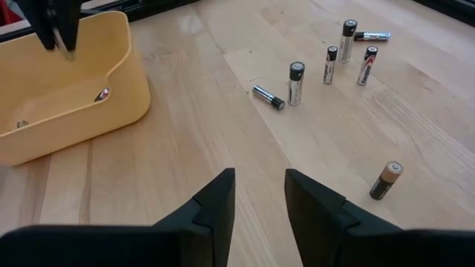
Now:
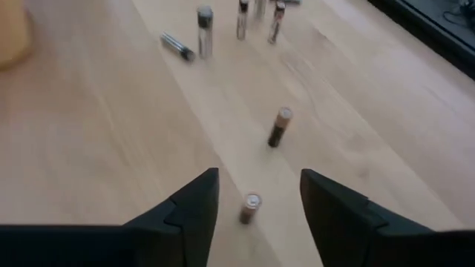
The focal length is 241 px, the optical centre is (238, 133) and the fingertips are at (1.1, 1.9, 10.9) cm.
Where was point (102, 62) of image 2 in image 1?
[203, 115]
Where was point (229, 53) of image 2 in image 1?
[317, 98]
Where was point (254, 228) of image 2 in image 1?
out of view
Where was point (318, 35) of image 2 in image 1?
[416, 73]
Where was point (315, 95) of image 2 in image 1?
[419, 139]
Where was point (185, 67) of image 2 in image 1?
[276, 114]
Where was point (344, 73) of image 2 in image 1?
[454, 112]
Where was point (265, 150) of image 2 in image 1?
[369, 203]
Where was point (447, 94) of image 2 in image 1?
out of view
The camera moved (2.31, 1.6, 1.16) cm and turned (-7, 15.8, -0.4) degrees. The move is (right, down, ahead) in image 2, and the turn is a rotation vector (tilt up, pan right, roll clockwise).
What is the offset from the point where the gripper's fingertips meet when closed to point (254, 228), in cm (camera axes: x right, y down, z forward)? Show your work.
In image 1: out of view, so can't triangulate
Estimated depth ≈ 16.7 cm
Right of the camera = (x − centre x) × depth / focal length = (254 − 238) × 16.7 / 241 = 1.1 cm
Down from the camera = (y − centre y) × depth / focal length = (228 − 133) × 16.7 / 241 = 6.6 cm
Offset = (right, down, depth) − fingertips = (1.1, 6.6, 16.7) − (1.1, 1.9, 10.9) = (0.0, 4.7, 5.8) cm
Between the fingers? no
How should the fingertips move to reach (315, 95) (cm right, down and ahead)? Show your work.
In image 1: (419, 139)
Lens distortion: small, but there's too little parallax to triangulate reliably
Estimated depth ≈ 23.8 cm
Right of the camera = (x − centre x) × depth / focal length = (315 − 238) × 23.8 / 241 = 7.6 cm
Down from the camera = (y − centre y) × depth / focal length = (95 − 133) × 23.8 / 241 = -3.8 cm
Offset = (right, down, depth) − fingertips = (7.6, -3.8, 23.8) − (1.1, 1.9, 10.9) = (6.5, -5.7, 12.9) cm
Between the fingers? no
